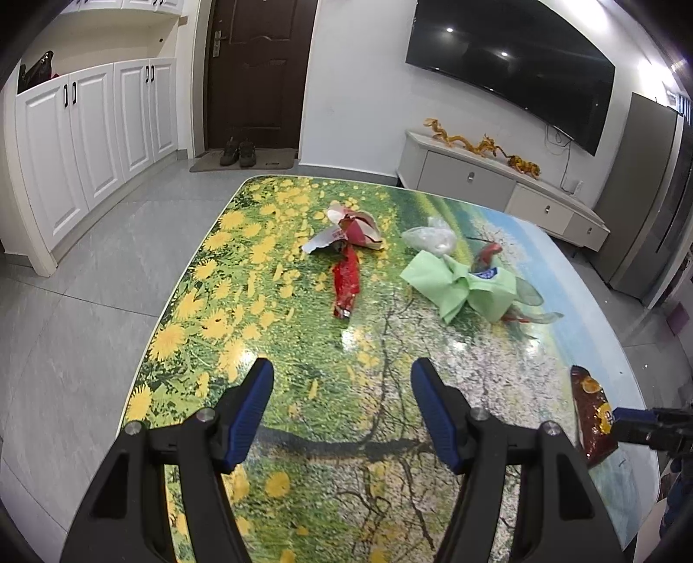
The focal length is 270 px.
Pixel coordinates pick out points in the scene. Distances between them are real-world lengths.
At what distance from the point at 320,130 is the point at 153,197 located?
42.86 inches

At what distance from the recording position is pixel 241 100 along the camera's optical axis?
162.2 cm

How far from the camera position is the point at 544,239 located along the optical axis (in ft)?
1.334

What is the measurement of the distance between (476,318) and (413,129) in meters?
1.481

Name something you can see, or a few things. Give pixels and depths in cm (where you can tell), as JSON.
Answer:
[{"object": "clear plastic bag", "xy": [428, 238]}, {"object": "red wrapper", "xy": [346, 282], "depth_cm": 20.2}]

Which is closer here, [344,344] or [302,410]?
[302,410]

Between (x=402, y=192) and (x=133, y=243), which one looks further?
(x=133, y=243)

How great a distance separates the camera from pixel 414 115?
1.247 m

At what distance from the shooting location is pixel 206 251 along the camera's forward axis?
0.814ft

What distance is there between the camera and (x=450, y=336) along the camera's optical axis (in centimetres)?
21.1

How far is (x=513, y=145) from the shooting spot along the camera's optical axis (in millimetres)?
1271

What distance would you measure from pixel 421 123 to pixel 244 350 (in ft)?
5.215

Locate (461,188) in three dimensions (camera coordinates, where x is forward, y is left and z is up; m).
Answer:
(1.261, -0.639, 0.557)

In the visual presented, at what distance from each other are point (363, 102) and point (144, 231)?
1.341 m

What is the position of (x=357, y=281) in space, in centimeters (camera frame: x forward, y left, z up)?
(20.7, -1.1, 0.8)

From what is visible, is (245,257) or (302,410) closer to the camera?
(302,410)

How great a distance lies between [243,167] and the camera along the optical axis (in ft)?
5.284

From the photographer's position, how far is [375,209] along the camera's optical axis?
0.352m
